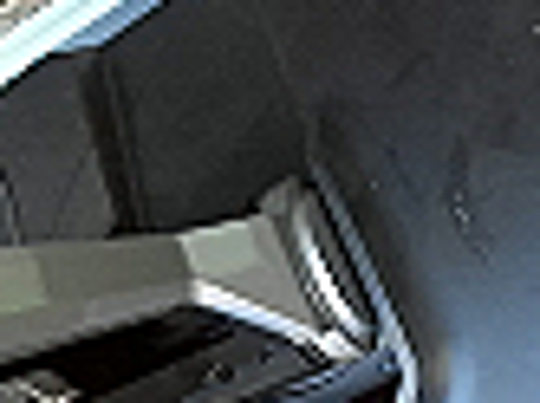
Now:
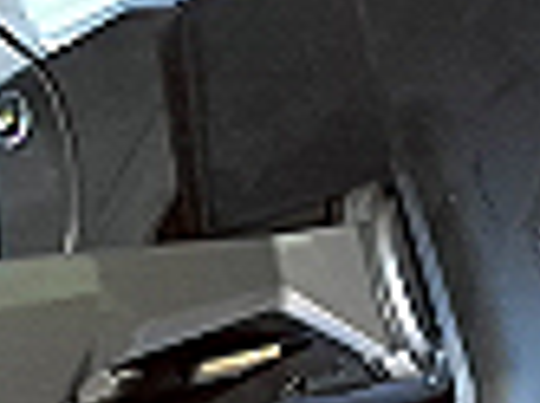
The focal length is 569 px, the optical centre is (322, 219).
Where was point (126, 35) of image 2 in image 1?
[49, 78]
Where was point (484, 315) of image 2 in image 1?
[417, 289]
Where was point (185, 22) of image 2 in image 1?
[106, 60]
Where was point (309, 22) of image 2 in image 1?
[221, 41]
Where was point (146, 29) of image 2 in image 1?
[68, 70]
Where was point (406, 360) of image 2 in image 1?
[340, 341]
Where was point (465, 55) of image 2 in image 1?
[364, 47]
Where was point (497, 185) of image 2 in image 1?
[411, 163]
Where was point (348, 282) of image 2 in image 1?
[265, 270]
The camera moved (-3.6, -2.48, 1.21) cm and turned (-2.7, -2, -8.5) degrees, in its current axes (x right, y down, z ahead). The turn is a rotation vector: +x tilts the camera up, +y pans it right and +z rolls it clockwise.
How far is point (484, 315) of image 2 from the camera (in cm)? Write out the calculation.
Same point in image 1: (417, 289)
Lens distortion: small
With the camera's turn undone = (417, 289) rotated by (2.7, 2, 8.5) degrees = (427, 277)
Parallax in x = 427 − 484 = -57 px
Pixels from centre = 427 − 322 = 105 px
Depth = (focal length × move right − pixels from centre × move ahead) / parallax = (569 × (-3.6) − 105 × 1.21) / (-57) = (-2048.4 − 127.05) / (-57) = -2175.45 / (-57) = 38.2 cm
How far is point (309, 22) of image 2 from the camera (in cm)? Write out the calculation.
Same point in image 1: (221, 41)
Lens distortion: small
With the camera's turn undone = (221, 41) rotated by (2.7, 2, 8.5) degrees = (269, 0)
Parallax in x = 269 − 309 = -40 px
Pixels from centre = 269 − 322 = -53 px
Depth = (focal length × move right − pixels from centre × move ahead) / parallax = (569 × (-3.6) − (-53) × 1.21) / (-40) = (-2048.4 − (-64.13)) / (-40) = -1984.27 / (-40) = 49.6 cm
